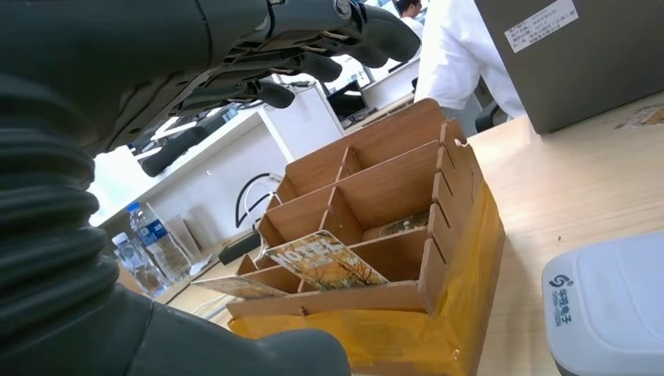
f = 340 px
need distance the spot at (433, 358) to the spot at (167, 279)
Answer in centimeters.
83.5
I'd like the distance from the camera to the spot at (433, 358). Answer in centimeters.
17.6
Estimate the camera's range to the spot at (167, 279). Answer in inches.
33.5
